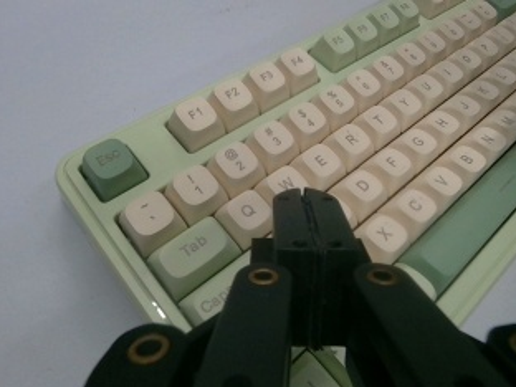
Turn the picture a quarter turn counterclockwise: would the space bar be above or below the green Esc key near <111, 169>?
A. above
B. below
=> A. above
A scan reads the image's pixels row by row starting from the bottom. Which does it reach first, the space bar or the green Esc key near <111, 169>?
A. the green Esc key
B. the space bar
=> B. the space bar
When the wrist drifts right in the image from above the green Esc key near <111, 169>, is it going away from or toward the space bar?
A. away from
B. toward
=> B. toward
